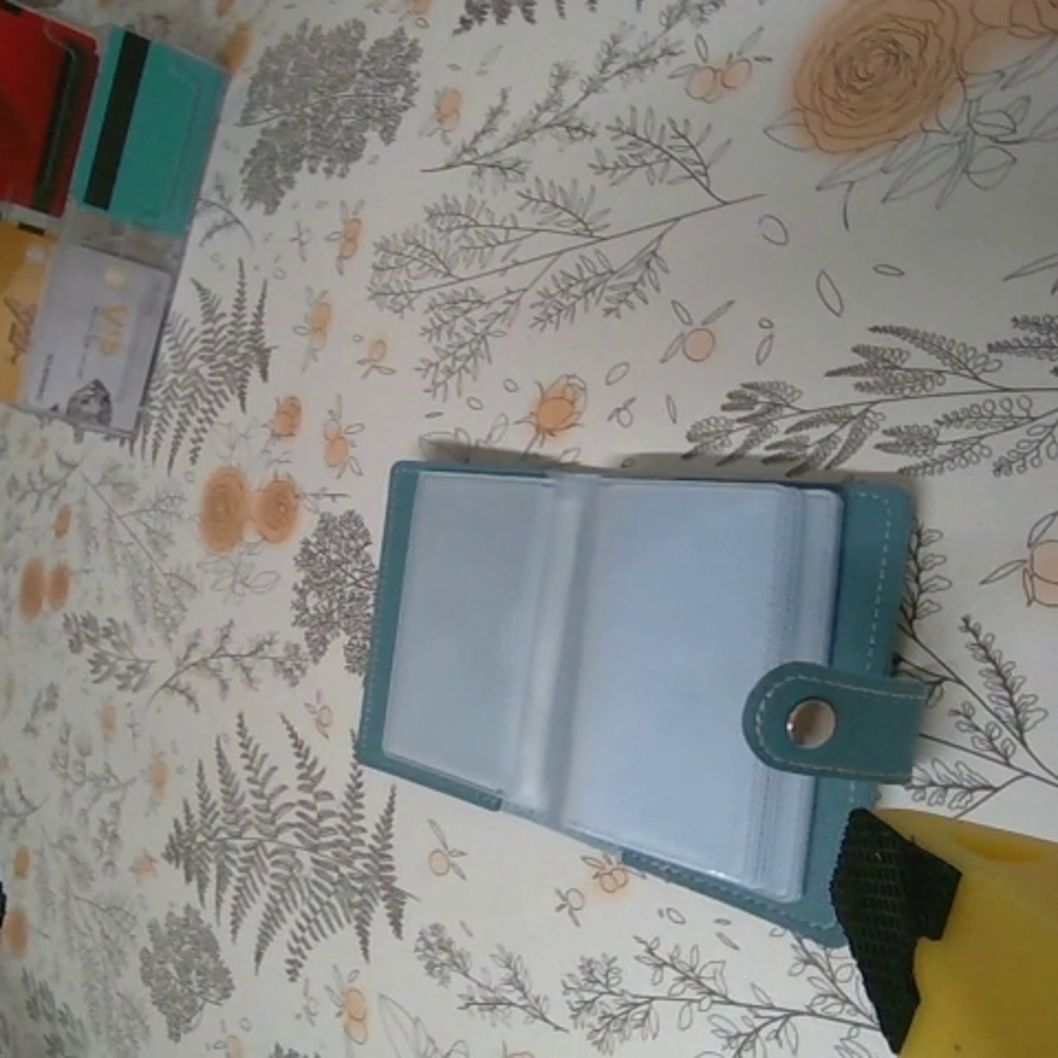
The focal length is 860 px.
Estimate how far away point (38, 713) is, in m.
0.511
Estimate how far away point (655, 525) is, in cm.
22.6
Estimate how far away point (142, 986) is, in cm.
39.6
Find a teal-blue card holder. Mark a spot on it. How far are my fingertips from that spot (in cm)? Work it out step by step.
Where the fingertips would meet: at (416, 856), depth ~ 9.3 cm
Teal-blue card holder: at (543, 688), depth ~ 24.7 cm
Forward = object depth - fingertip depth = 24.7 - 9.3 = 15.4 cm
Right of the fingertips ~ 3.8 cm
Down from the fingertips ~ 1.0 cm
Distance = sqrt(forward**2 + right**2 + down**2) = sqrt(15.4**2 + 3.8**2 + 1.0**2) = 15.9 cm
